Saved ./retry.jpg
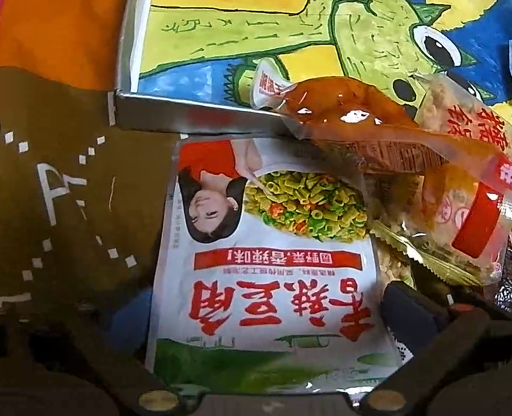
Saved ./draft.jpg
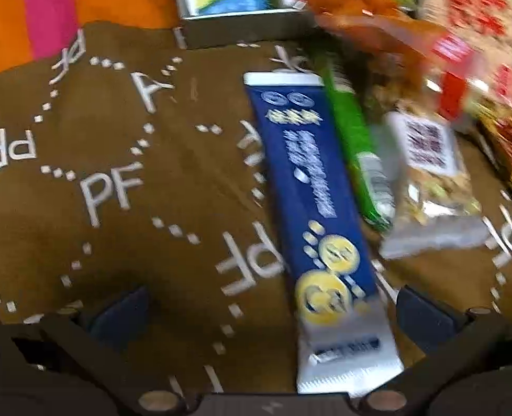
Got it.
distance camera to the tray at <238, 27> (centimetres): 21.8
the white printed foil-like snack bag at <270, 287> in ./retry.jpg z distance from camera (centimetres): 14.3
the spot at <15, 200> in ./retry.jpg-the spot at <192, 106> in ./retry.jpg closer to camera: spot at <15, 200> in ./retry.jpg
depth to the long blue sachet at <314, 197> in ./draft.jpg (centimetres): 17.6
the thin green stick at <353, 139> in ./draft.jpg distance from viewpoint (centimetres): 19.6
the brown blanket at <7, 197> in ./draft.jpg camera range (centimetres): 16.9
